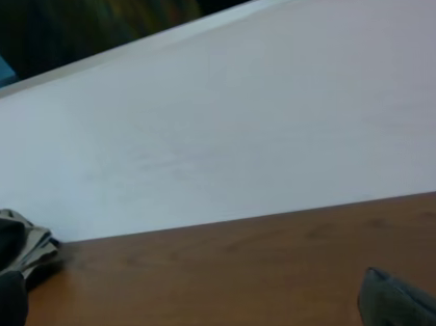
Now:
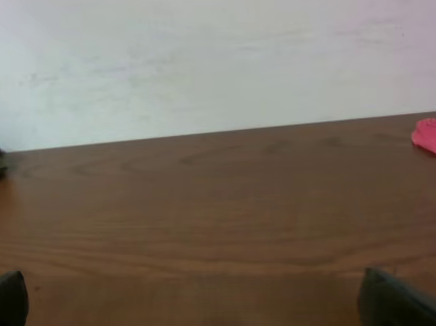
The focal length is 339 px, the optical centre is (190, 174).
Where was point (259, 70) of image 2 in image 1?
[294, 157]
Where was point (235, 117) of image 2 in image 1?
[276, 202]
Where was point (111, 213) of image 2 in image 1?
[164, 306]
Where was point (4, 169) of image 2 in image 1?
[62, 262]
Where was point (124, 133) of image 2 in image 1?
[170, 221]
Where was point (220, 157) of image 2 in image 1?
[264, 243]
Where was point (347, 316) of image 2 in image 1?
out of view
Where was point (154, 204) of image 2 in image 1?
[204, 295]
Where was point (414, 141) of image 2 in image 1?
out of view
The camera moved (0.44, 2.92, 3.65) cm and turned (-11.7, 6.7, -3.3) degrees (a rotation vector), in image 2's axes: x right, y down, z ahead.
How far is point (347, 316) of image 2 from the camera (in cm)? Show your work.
Same point in image 1: out of view, so can't triangulate
Estimated depth ≈ 26.5 cm
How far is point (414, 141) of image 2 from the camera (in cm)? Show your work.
Same point in image 1: out of view, so can't triangulate
Estimated depth ≈ 45.2 cm
